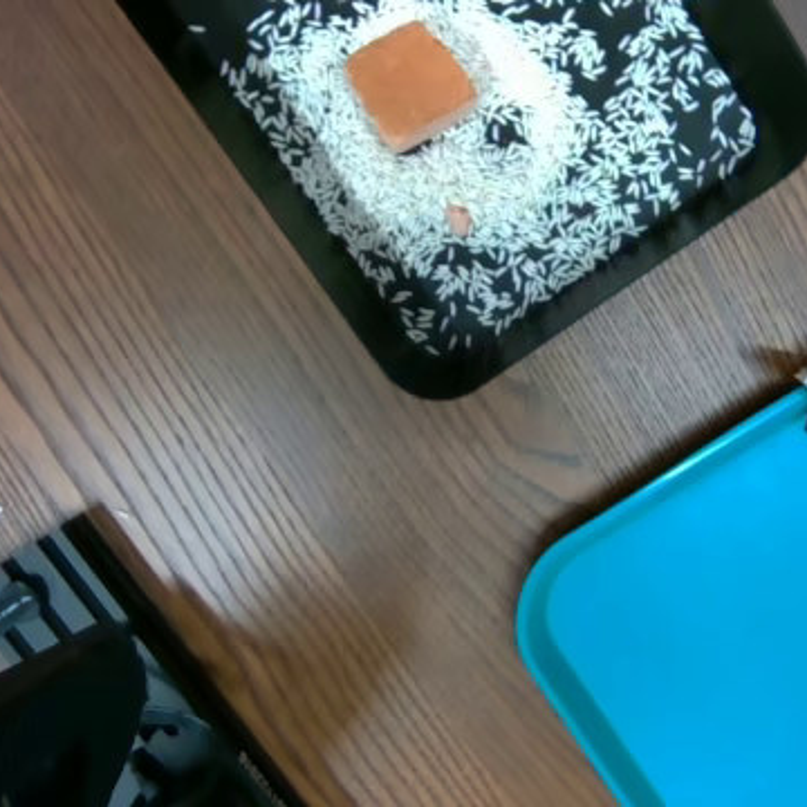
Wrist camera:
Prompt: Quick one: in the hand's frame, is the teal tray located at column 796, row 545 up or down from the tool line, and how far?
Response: down 0.127 meters

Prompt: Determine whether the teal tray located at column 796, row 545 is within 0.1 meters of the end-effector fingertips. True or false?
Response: false

